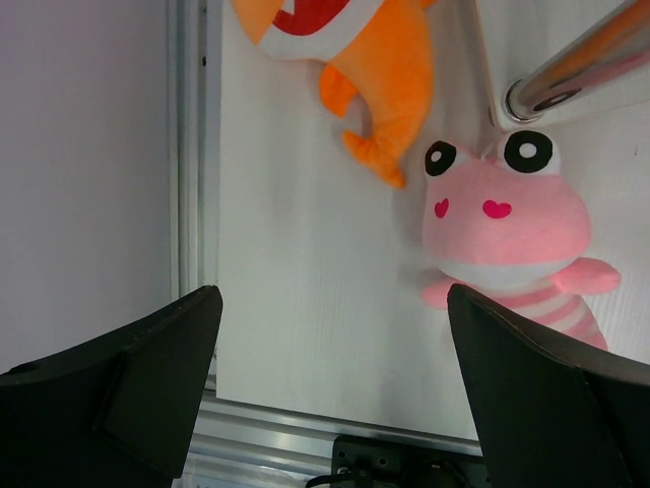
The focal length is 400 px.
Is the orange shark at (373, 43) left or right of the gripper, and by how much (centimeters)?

2.6 centimeters right

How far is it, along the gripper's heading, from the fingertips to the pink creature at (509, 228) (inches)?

3.5 inches

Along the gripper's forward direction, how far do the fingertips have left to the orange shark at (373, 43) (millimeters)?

198 millimeters

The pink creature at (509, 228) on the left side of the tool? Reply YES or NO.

NO

